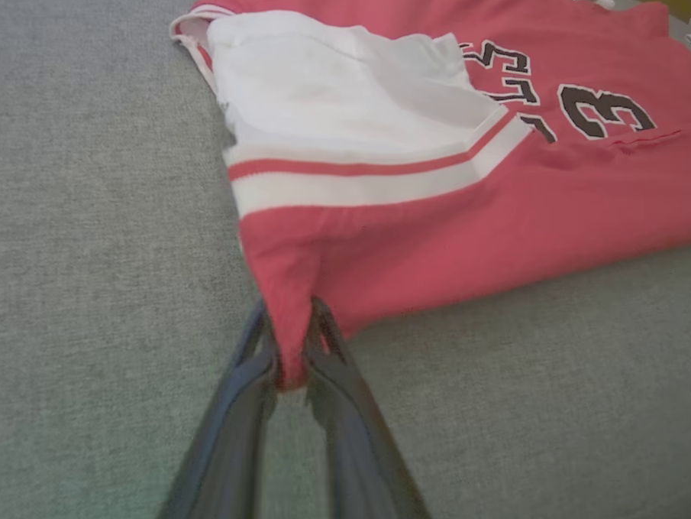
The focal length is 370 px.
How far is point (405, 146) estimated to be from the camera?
14.8 centimetres

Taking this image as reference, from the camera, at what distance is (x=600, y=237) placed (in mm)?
182

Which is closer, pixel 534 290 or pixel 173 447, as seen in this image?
pixel 173 447

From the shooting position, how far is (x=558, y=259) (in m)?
0.168

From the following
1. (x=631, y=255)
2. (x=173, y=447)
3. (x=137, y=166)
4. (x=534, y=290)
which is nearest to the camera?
(x=173, y=447)

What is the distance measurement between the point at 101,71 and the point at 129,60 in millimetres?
14

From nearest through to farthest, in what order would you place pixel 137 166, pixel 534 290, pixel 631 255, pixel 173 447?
pixel 173 447, pixel 137 166, pixel 534 290, pixel 631 255

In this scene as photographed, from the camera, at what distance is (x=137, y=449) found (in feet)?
0.322

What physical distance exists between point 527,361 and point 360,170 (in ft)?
0.342

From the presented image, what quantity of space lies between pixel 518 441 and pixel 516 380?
22 mm

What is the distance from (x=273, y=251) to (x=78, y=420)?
0.253 feet

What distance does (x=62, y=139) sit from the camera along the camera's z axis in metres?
0.129

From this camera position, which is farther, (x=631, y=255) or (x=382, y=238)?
(x=631, y=255)

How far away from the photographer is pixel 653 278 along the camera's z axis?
0.659ft

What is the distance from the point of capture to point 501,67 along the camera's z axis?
23.8cm

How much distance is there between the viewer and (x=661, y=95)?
0.292 metres

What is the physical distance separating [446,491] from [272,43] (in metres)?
0.188

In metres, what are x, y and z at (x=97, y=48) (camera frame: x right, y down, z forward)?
(-0.111, -0.096, 0.155)

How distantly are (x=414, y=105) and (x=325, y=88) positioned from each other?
4.0 cm

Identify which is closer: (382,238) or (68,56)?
(382,238)

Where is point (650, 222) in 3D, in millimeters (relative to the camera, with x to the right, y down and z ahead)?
(149, -18, 201)

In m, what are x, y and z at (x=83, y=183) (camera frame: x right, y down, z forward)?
(-0.095, -0.028, 0.124)

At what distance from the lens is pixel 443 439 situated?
0.436 ft
